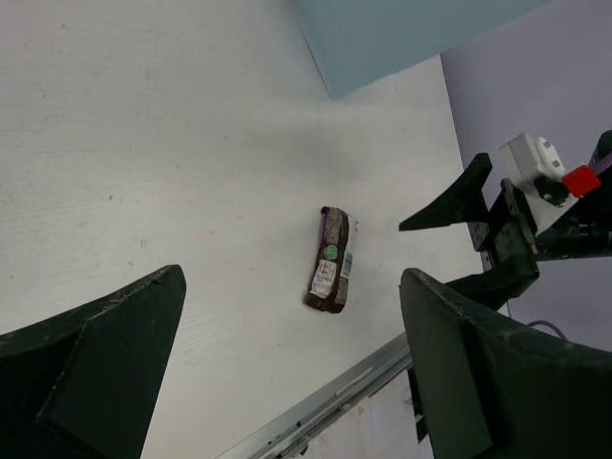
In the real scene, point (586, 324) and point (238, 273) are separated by 711 mm, point to point.
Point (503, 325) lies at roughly 88 mm from the camera.
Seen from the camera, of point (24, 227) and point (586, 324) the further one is point (586, 324).
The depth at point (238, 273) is 392 mm.
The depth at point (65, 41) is 307 mm.
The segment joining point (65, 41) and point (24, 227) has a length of 151 mm.
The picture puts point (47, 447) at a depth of 74 mm.
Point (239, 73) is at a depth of 421 mm.
